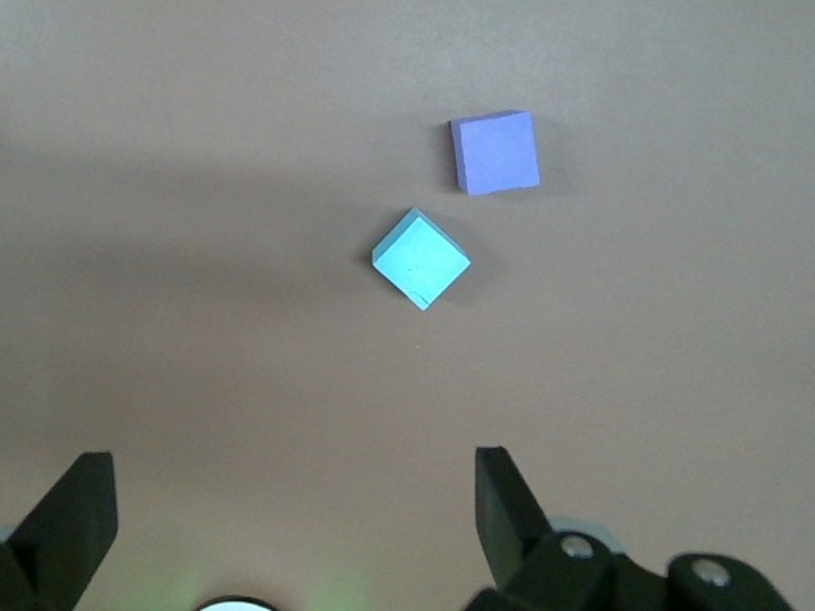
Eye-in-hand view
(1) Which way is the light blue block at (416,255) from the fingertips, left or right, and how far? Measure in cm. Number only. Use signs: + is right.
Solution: +8.2
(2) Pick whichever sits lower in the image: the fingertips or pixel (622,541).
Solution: pixel (622,541)
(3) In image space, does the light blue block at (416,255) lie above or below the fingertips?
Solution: above
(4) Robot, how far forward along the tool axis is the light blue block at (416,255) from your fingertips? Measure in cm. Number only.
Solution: 36.2
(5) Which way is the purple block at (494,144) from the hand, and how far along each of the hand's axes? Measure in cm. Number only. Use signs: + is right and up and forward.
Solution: +14.2, +9.2, +34.8
